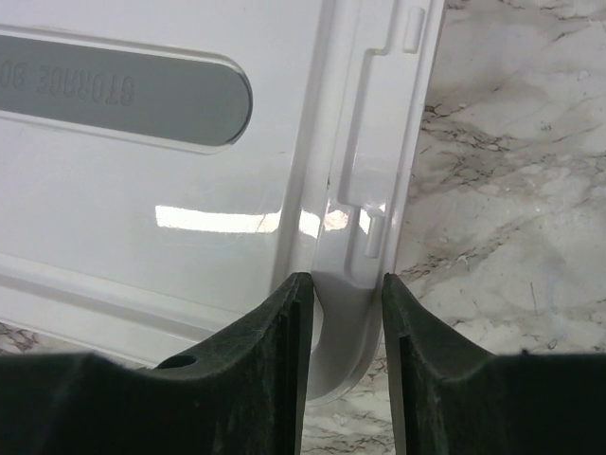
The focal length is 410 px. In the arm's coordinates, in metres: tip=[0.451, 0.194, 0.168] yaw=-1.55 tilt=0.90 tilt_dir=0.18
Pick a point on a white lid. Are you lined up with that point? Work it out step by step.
White lid: pixel (133, 234)
Spot straight below the gripper: (346, 282)
Gap right in the picture ≈ -0.084 m
Gap up in the picture ≈ 0.018 m
Picture right, in the arm's axes = (cos(yaw), sin(yaw)) = (cos(-1.55), sin(-1.55)) = (0.021, -1.000)
Picture up, in the arm's axes = (-sin(yaw), cos(yaw)) = (1.000, 0.021)
Move = gap right × picture right + gap up × picture up = -0.084 × (0.021, -1.000) + 0.018 × (1.000, 0.021) = (0.016, 0.084) m
New position = tip + move = (0.451, 0.194) + (0.016, 0.084) = (0.467, 0.278) m
Distance to move = √(0.016² + 0.084²) = 0.086 m
Lined up (within 0.02 m)? 0.086 ≥ 0.02, so no
